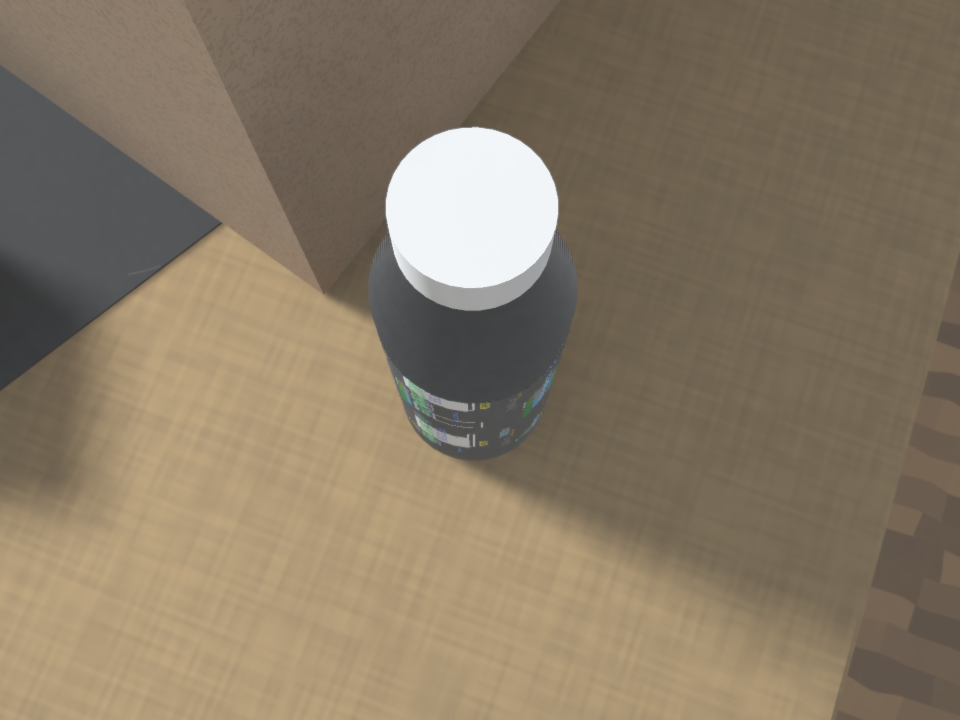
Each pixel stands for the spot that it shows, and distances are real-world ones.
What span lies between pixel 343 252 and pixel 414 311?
0.403 feet

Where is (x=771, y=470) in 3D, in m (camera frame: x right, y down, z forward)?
(0.090, 0.034, 0.307)

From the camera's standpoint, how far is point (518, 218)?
0.173 metres

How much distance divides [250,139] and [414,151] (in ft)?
0.184

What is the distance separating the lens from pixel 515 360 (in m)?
0.205

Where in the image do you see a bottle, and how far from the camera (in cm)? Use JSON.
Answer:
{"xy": [472, 291], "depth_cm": 17.2}

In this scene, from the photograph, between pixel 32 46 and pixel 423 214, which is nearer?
pixel 423 214

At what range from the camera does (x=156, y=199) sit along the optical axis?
32.8cm

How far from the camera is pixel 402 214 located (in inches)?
6.81

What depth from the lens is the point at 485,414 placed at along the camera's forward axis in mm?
237

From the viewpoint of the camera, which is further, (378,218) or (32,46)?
(378,218)

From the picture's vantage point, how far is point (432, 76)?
286mm

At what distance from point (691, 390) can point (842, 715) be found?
103.2 centimetres

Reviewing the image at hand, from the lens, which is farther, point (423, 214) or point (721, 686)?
point (721, 686)

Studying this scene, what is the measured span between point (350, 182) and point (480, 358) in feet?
0.331

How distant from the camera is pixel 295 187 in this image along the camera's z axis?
0.822ft

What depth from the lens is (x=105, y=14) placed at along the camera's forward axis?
204mm

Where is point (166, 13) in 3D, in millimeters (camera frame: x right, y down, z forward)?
(-56, -62, 178)
